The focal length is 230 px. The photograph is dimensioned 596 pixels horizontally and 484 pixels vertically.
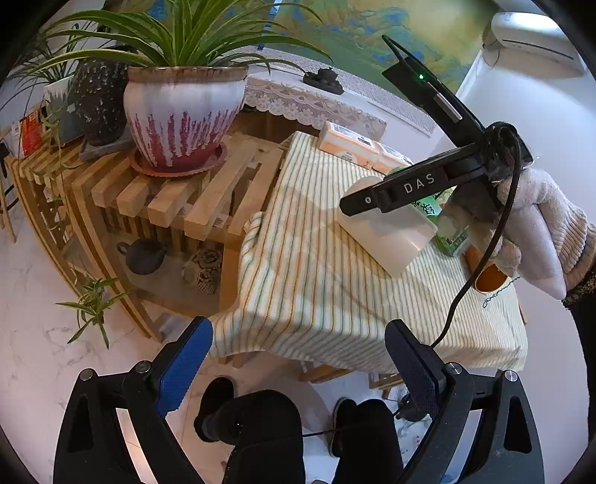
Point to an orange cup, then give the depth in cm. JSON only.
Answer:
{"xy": [488, 276], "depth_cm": 30.0}

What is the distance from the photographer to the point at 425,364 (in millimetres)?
71

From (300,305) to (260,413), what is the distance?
0.287 metres

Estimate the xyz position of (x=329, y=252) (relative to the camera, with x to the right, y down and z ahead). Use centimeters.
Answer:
(3.2, -0.1, 23.9)

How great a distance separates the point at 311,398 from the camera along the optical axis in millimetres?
801

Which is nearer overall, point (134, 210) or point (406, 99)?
point (134, 210)

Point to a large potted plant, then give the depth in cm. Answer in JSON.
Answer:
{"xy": [179, 115], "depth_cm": 18.4}

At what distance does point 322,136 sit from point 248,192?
212 mm

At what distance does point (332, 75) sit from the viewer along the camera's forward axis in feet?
3.256

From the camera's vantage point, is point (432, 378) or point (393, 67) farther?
point (393, 67)

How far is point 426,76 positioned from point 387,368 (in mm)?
305

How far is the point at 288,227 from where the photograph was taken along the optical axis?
24.1 cm

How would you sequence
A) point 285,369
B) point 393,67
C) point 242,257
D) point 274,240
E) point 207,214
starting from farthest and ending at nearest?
point 285,369 > point 207,214 > point 274,240 > point 242,257 > point 393,67

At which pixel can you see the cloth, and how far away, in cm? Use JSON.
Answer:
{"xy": [317, 283], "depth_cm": 20.8}

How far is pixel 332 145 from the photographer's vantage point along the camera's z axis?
15.69 inches

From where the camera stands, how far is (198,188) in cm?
28.1

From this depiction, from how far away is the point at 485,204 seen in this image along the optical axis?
0.139m

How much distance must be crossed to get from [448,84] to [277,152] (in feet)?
5.934

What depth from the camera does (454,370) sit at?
0.064m

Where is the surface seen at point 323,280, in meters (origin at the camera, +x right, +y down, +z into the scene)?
(0.023, 0.025, 0.212)
